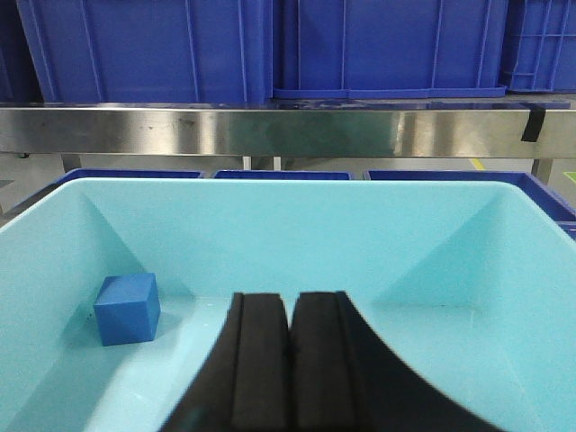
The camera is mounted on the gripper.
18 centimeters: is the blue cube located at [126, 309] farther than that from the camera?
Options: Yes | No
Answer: Yes
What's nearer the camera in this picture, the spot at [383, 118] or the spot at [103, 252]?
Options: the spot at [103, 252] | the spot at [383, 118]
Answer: the spot at [103, 252]
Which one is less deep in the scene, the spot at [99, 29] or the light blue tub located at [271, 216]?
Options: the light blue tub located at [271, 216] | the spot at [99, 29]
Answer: the light blue tub located at [271, 216]
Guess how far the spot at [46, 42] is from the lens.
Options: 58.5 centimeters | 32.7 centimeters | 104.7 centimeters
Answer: 58.5 centimeters
